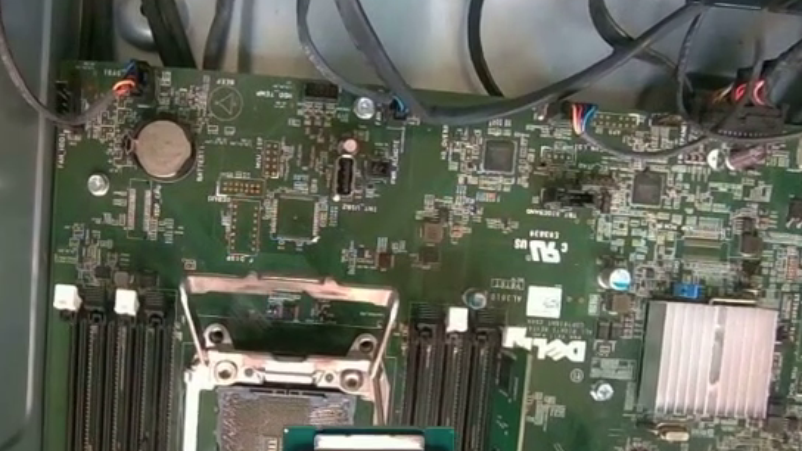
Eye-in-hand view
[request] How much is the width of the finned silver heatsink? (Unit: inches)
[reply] Around 2 inches.
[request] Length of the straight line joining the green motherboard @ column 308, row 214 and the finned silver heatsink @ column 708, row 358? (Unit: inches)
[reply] Around 6 inches.
